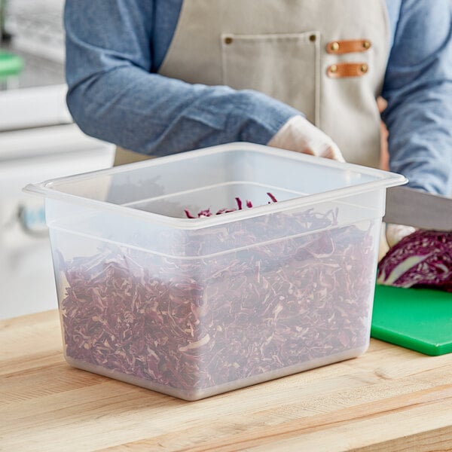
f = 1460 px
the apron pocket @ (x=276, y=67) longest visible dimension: 15.5 cm
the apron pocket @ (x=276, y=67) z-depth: 216.0 cm
